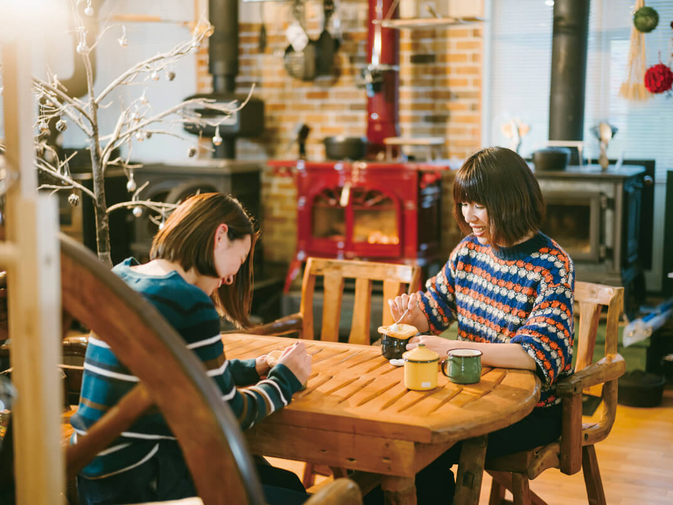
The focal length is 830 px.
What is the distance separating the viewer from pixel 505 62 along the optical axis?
4734 mm

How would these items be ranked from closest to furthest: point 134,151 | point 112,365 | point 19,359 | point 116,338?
point 19,359, point 116,338, point 112,365, point 134,151

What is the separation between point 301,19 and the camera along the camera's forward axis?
16.1 feet

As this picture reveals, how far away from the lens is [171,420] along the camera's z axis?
1057mm

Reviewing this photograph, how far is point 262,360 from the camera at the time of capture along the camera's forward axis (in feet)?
6.23

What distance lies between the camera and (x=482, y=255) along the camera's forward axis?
226 cm

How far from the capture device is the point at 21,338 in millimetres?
885

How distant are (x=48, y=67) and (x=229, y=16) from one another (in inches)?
107

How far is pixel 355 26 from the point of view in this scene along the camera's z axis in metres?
4.86

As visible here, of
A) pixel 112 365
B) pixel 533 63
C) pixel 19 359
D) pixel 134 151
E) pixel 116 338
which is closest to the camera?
pixel 19 359

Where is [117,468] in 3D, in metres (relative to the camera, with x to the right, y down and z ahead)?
(-0.40, 0.39, 1.51)

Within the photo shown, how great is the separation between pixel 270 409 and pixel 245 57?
12.7ft

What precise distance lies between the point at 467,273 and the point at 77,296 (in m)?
1.42

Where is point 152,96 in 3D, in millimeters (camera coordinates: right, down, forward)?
(-1204, -1020, 5441)

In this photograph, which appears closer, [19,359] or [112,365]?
[19,359]

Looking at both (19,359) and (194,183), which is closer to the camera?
(19,359)

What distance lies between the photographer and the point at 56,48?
503cm

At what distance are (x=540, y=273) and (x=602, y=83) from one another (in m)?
2.84

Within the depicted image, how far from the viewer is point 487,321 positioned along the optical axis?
219 cm

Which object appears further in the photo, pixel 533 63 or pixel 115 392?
pixel 533 63

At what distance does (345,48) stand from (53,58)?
2206mm

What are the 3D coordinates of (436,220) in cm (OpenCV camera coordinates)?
(55, -18, 457)

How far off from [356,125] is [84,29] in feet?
9.18
